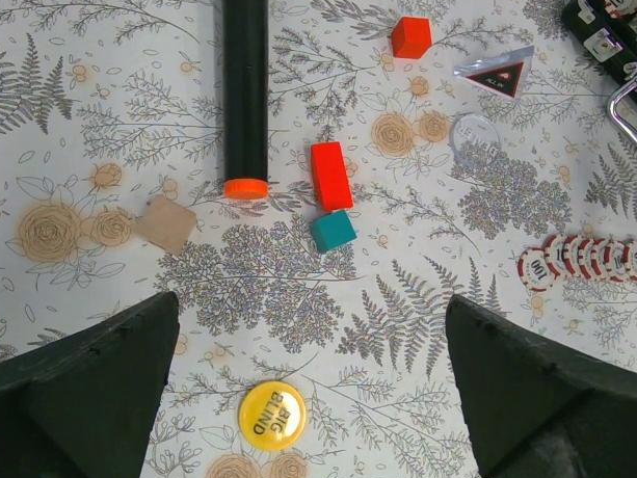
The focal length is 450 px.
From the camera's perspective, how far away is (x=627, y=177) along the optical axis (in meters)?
0.451

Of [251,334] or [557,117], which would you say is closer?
[251,334]

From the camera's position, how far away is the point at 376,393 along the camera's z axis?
0.353 metres

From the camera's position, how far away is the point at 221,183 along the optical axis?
0.348m

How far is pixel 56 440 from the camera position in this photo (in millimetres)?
79

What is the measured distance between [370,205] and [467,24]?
0.210 metres

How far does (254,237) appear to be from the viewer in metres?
0.348

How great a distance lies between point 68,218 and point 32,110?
0.276 ft

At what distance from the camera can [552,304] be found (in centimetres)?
40.6

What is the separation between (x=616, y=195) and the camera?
444 mm

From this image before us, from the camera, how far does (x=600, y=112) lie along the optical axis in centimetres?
45.5

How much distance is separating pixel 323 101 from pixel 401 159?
0.083 meters

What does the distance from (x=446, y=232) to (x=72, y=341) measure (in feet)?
1.107

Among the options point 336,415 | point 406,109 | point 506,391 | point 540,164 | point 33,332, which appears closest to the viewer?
point 506,391

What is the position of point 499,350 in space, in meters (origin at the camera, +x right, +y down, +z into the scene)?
(0.042, 0.026, 0.104)

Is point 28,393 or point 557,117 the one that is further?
point 557,117

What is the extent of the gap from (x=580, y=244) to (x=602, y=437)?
1.324 ft

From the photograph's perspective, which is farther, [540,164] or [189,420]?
[540,164]

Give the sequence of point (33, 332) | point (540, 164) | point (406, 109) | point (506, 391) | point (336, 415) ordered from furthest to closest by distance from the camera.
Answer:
point (540, 164)
point (406, 109)
point (336, 415)
point (33, 332)
point (506, 391)

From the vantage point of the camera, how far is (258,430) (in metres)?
0.321

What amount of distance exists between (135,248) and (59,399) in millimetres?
261

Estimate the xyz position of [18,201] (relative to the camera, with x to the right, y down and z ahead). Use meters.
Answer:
(-0.212, -0.027, 0.311)

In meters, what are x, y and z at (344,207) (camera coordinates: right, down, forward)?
(0.020, -0.025, 0.352)
